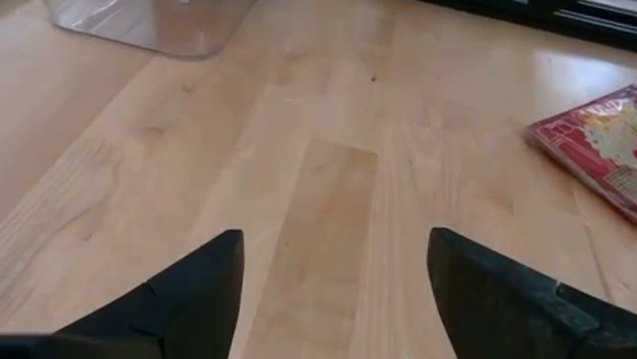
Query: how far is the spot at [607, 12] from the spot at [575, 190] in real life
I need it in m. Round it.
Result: 0.32
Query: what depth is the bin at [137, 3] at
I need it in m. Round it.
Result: 0.38
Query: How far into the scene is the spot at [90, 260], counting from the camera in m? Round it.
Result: 0.21
